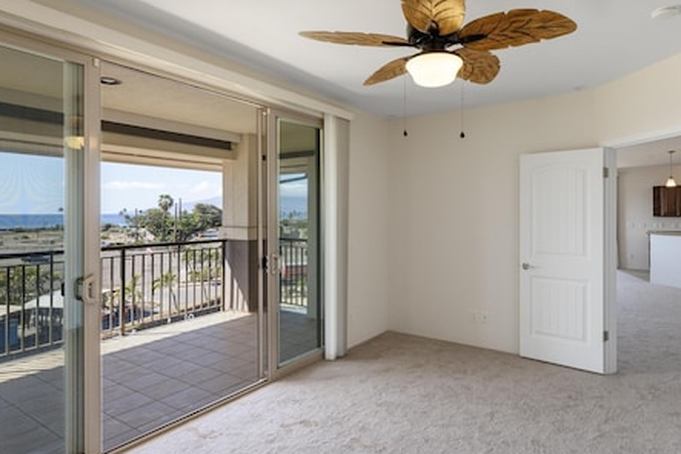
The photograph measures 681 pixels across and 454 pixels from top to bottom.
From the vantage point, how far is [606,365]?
11.3 feet

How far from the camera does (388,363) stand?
3985 millimetres

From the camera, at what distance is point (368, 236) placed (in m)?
4.63

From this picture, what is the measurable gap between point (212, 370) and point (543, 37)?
382cm

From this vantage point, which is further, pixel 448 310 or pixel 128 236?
pixel 128 236

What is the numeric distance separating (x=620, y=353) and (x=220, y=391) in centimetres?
380

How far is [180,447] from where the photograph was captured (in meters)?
2.82

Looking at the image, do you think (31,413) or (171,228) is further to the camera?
(171,228)

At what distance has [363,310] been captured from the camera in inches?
181

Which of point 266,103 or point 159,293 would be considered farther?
point 159,293

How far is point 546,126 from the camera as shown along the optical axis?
3818mm

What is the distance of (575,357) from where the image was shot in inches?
142

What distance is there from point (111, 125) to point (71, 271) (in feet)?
9.95

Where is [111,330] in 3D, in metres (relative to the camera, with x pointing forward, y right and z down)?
(5.36, -2.57, 1.17)

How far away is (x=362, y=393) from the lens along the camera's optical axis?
3405 mm

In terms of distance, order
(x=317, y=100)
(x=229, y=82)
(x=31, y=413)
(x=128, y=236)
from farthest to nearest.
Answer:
(x=128, y=236) > (x=317, y=100) > (x=229, y=82) > (x=31, y=413)

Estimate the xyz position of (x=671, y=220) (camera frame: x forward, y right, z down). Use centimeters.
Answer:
(889, 776, -14)

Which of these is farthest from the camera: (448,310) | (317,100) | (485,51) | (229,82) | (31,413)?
(448,310)

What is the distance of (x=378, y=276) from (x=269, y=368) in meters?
1.64

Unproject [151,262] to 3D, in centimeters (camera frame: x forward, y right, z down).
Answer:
(596, -240, 45)

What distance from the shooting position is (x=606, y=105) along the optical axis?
3361 mm

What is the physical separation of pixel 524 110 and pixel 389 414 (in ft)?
9.96

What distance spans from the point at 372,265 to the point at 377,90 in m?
1.93
